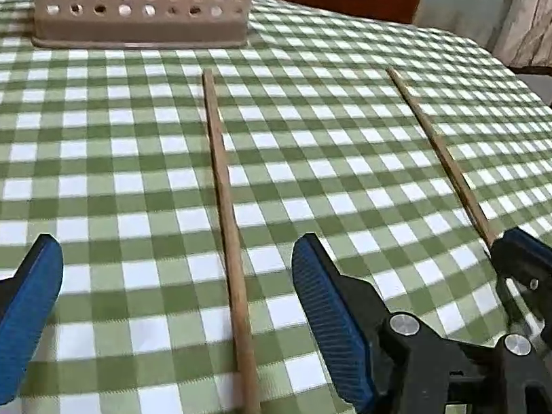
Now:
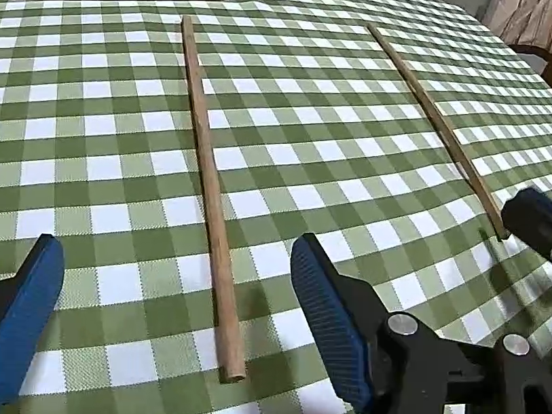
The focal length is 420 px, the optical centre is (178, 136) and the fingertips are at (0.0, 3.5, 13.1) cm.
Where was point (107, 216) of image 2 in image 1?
[137, 271]
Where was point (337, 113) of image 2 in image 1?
[350, 164]
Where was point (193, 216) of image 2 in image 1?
[215, 271]
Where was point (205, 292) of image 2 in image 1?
[226, 341]
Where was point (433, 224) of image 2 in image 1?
[437, 271]
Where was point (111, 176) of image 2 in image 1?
[140, 235]
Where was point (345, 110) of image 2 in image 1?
[357, 161]
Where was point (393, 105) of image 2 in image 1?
[404, 153]
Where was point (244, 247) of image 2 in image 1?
[260, 299]
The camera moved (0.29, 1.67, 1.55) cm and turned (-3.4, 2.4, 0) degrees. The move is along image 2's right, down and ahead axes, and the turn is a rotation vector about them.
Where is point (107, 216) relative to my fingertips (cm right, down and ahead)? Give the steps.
Match in image 1: (137, 271)
Lens distortion: too large to triangulate
Depth ≈ 15.7 cm
Right of the camera = (x - centre x) * depth / focal length = (107 - 178) * 15.7 / 420 = -2.7 cm
Down from the camera = (y - centre y) * depth / focal length = (216 - 136) * 15.7 / 420 = 3.0 cm
Offset = (right, down, depth) - fingertips = (-2.7, 3.0, 15.7) - (0.0, 3.5, 13.1) = (-2.7, -0.5, 2.6) cm
Between the fingers? no
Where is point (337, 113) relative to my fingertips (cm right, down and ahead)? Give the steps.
Match in image 1: (350, 164)
Lens distortion: too large to triangulate
Depth ≈ 23.6 cm
Right of the camera ≈ 9.4 cm
Down from the camera ≈ -1.4 cm
Offset = (right, down, depth) - fingertips = (9.4, -1.4, 23.6) - (0.0, 3.5, 13.1) = (9.4, -4.9, 10.5) cm
Between the fingers? no
